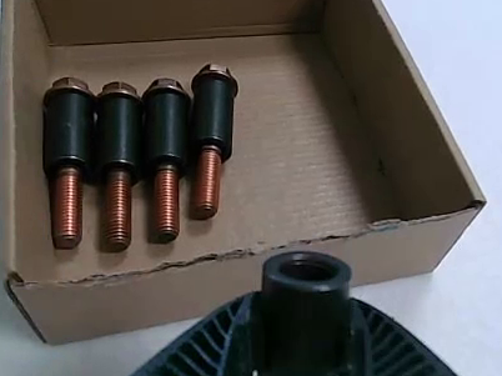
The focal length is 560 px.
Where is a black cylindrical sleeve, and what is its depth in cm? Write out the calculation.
Pixel: (306, 295)
Edge pixels: (261, 342), (343, 344)
Apparent span = √((343 − 261)² + (344 − 342)²) = 82 px
Real span ≈ 1.9 cm
Depth = focal length × real span / apparent span = 560 × 1.9 / 82 = 13.0 cm
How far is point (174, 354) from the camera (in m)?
0.109
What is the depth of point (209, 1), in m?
0.266
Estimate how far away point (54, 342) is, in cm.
18.9
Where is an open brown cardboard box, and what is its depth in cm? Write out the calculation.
Pixel: (225, 267)
Edge pixels: (4, 146), (452, 137)
Apparent span = √((452 − 4)² + (146 − 137)²) = 448 px
Real span ≈ 15.0 cm
Depth = focal length × real span / apparent span = 560 × 15.0 / 448 = 18.8 cm
